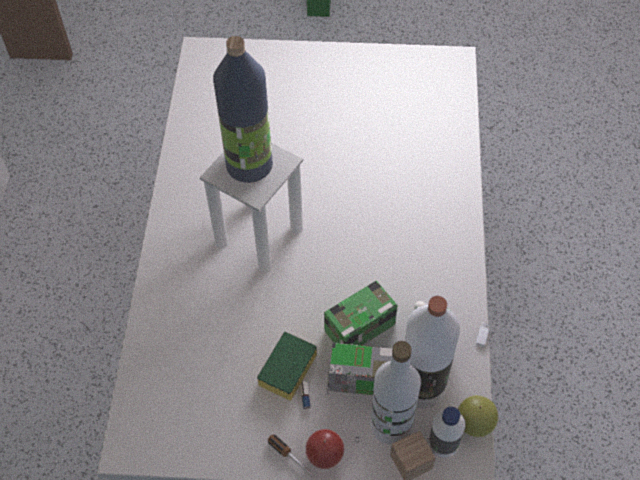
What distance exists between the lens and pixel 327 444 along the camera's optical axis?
1.597 m

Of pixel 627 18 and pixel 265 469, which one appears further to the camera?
pixel 627 18

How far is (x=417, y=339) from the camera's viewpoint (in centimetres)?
150.8

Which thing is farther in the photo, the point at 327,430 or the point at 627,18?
the point at 627,18

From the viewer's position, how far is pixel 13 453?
8.032ft

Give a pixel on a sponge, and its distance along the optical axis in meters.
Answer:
[287, 365], 1.710 meters

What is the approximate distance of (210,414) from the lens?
169.7 cm

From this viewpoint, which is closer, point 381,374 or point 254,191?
point 381,374

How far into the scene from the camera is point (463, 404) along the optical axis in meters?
1.643

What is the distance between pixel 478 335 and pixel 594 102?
1612 millimetres

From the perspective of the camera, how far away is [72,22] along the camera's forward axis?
3.347 metres

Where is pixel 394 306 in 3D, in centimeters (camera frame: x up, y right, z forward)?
(-12.4, 13.9, 173.1)

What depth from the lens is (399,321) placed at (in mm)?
1800

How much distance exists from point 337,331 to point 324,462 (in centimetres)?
24.6

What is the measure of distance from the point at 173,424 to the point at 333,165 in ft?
2.186

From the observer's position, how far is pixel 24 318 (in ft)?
8.770

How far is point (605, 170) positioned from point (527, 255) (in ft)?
1.413

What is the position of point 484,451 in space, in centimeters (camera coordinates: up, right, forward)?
(-37.8, 29.4, 165.3)
